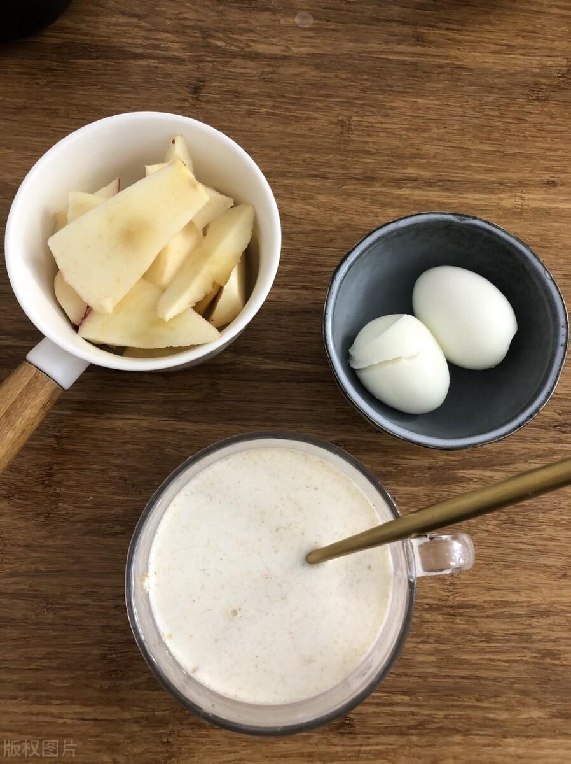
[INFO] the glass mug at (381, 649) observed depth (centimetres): 42.3
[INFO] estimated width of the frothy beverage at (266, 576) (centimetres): 10.4
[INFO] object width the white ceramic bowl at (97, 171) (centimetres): 11.1
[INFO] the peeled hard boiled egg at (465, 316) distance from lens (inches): 17.1
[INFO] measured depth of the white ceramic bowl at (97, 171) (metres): 0.421
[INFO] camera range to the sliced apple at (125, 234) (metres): 0.381
